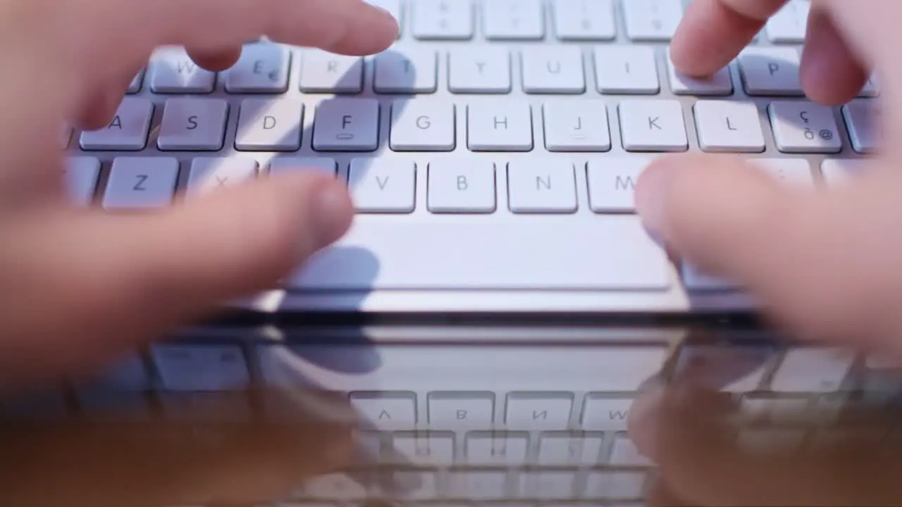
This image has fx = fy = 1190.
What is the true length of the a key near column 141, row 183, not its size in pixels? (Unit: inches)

Approximately 0.7 in.

